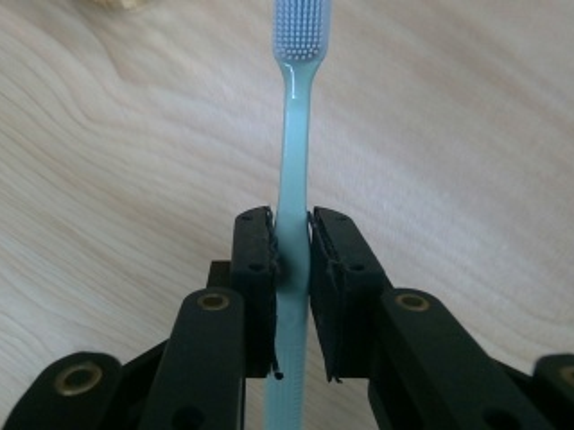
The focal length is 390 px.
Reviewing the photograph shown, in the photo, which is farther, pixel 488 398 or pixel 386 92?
pixel 386 92

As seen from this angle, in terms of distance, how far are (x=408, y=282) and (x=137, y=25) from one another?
0.179m

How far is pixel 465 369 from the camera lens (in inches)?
2.20

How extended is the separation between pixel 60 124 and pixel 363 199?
0.152 meters

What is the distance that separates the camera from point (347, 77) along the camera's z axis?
0.607ft

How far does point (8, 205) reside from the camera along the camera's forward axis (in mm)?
182

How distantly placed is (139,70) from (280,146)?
0.265ft

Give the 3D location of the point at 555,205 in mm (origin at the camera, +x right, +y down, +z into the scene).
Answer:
(117, -4, 180)

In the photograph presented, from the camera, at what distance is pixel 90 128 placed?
185 millimetres

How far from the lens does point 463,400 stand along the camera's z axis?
5.0 cm

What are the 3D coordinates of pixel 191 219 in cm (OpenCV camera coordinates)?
(-4.5, 0.2, 18.0)

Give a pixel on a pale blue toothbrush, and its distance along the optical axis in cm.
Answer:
(295,135), 10.1 cm

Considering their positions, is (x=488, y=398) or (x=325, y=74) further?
(x=325, y=74)

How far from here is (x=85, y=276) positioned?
7.04 inches

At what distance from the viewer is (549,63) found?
0.605ft

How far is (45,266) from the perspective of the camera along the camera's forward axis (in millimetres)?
180
